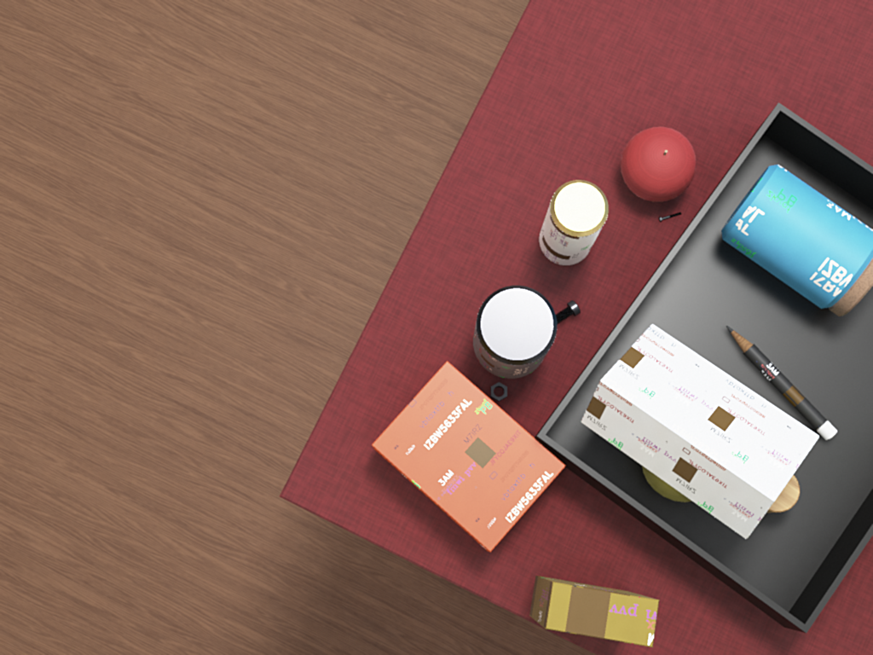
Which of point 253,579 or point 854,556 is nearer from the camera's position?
point 854,556

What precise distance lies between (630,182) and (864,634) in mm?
490

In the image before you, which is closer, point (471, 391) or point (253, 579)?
point (471, 391)

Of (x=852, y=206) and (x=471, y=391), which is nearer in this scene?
(x=471, y=391)

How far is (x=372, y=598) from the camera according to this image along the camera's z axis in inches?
76.82

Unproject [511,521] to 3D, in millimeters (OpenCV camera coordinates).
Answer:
(69, 179, 1193)

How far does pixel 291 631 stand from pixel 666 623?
84.8 centimetres

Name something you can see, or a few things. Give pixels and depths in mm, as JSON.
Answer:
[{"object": "can", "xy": [573, 222], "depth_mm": 1166}]

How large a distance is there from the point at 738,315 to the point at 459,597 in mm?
832

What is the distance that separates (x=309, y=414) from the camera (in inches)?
78.57

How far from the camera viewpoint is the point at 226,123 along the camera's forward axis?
2.07 m

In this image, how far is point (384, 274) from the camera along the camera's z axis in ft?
6.67

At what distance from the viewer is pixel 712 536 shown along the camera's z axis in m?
1.25

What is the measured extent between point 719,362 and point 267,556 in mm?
925

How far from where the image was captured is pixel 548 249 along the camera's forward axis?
4.140ft

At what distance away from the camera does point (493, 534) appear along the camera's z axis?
1191mm

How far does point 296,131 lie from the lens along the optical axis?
2.07m

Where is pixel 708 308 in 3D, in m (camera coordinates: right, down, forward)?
(0.271, -0.019, 1.286)
